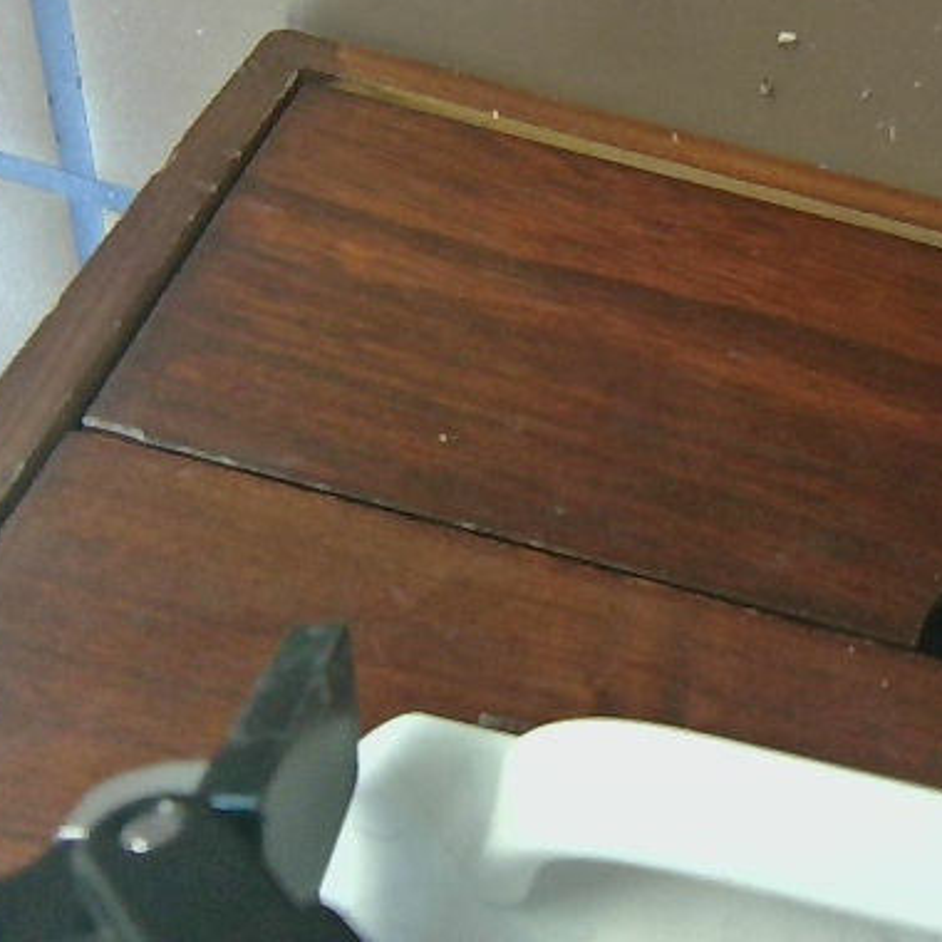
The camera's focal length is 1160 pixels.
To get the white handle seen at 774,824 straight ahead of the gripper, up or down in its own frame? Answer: down
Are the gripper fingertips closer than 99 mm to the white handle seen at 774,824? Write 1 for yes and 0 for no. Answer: 1
